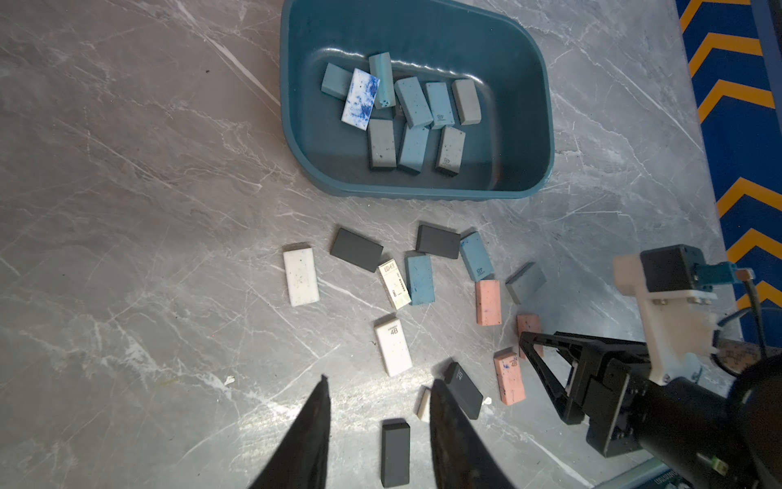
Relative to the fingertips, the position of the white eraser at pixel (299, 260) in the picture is higher.
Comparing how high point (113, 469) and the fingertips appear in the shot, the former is lower.
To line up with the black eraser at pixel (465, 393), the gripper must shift right.
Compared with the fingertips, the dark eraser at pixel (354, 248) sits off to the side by 2.6 centimeters left.
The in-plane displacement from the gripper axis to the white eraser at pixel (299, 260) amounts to 7.1 centimeters left and 3.3 centimeters down.
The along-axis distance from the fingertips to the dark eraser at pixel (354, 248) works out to 15.9 centimeters.
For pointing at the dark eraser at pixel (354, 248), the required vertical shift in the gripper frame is down.
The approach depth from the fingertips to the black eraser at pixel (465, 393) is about 11.2 centimeters.
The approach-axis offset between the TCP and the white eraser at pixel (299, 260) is 14.1 centimeters.
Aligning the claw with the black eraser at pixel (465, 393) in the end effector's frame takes 8.1 centimeters right and 15.5 centimeters down.
